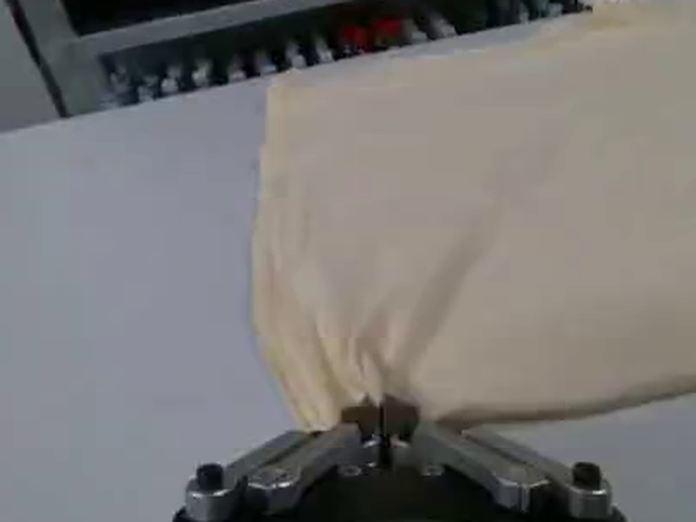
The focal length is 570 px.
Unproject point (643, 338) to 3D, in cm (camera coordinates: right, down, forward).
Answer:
(13.0, 3.4, 24.8)

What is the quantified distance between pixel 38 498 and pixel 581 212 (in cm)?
30.6

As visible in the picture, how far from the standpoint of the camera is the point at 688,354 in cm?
23.7

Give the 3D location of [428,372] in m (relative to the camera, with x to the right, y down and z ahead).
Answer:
(0.036, 0.050, 0.254)

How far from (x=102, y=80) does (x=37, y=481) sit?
54.62 inches

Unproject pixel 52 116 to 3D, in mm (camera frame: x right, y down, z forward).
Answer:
(-972, -475, 1870)

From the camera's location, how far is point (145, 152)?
483mm

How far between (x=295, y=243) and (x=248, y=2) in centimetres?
103.2

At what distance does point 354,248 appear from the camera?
331 mm

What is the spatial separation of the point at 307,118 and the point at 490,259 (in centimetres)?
24.4

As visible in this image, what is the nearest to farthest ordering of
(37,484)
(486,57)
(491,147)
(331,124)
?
(37,484) → (491,147) → (331,124) → (486,57)

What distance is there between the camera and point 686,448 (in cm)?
20.5

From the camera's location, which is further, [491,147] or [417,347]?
[491,147]

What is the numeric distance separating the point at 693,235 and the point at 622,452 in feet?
0.477

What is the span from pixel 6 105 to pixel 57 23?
0.791m

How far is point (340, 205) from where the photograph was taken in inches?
14.62

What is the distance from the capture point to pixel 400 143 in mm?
425

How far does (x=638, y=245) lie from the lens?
29.7cm

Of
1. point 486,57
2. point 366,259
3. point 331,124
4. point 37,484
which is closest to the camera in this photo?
point 37,484

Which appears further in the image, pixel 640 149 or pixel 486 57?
pixel 486 57

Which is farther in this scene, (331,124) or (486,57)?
(486,57)

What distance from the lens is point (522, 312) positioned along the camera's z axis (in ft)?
0.891

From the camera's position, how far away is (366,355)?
0.867 ft
